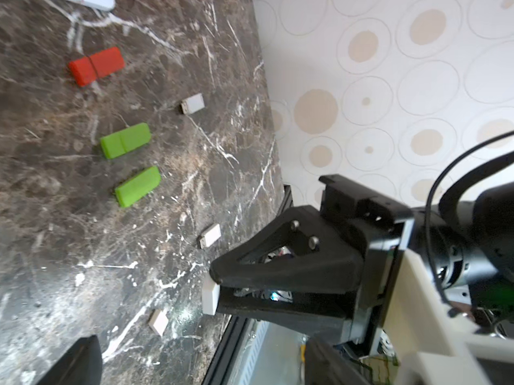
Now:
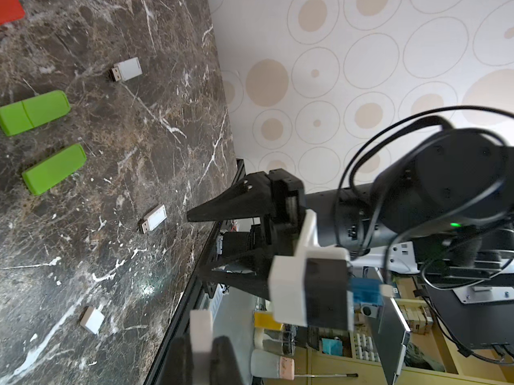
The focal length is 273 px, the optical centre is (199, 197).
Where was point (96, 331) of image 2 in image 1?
[161, 333]
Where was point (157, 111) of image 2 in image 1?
[214, 139]
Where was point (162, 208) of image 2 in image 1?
[217, 227]
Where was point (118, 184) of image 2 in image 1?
[182, 203]
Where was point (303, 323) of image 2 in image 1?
moved
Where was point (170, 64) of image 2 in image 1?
[226, 97]
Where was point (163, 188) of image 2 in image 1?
[217, 208]
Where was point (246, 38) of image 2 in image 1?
[295, 71]
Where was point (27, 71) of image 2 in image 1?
[122, 108]
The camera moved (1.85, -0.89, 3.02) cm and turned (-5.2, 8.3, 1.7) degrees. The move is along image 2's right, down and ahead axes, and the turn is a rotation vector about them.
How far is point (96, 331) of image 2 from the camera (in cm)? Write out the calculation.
Same point in image 1: (161, 333)
Lens distortion: small, but non-square pixels can throw off triangulation
Estimated depth ≈ 24.9 cm
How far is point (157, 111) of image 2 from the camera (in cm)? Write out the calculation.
Same point in image 1: (214, 139)
Lens distortion: small, but non-square pixels can throw off triangulation
Estimated depth ≈ 37.6 cm
